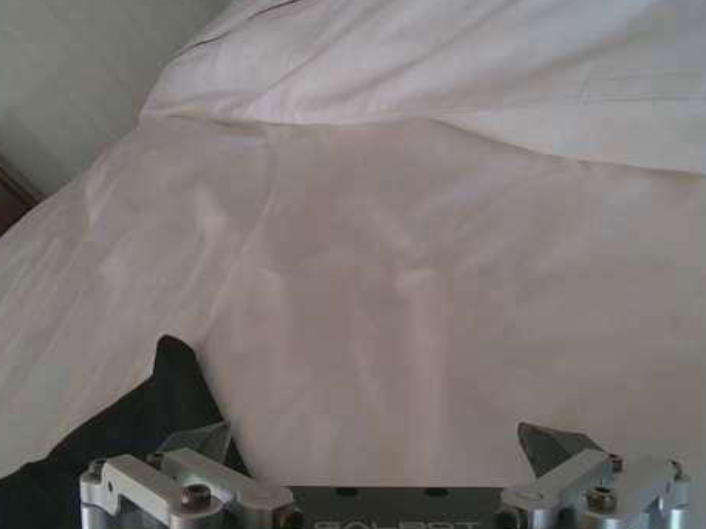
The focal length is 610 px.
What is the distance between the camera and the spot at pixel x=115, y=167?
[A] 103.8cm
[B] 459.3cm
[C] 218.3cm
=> [A] 103.8cm
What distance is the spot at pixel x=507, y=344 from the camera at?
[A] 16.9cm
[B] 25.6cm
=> [B] 25.6cm
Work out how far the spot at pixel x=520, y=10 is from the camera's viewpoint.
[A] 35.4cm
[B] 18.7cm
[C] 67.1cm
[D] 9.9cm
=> [A] 35.4cm
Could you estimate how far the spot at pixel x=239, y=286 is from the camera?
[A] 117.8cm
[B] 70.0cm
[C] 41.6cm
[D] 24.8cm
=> [C] 41.6cm
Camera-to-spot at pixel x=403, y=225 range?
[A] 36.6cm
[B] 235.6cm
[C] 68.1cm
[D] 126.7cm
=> [A] 36.6cm
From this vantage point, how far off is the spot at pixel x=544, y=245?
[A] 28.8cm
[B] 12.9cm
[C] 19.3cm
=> [A] 28.8cm
